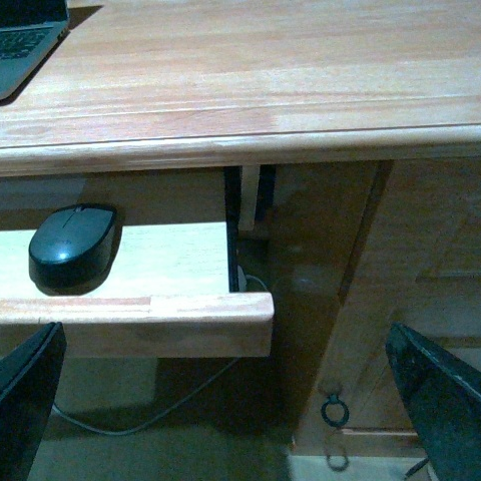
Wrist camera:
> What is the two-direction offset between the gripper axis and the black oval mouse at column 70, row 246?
Shift 8.9cm left and 7.2cm down.
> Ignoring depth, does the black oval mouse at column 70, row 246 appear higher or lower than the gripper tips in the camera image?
The black oval mouse at column 70, row 246 is higher in the camera image.
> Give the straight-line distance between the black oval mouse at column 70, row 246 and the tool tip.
Looks like 20.3cm.
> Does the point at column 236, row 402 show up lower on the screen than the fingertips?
Yes.
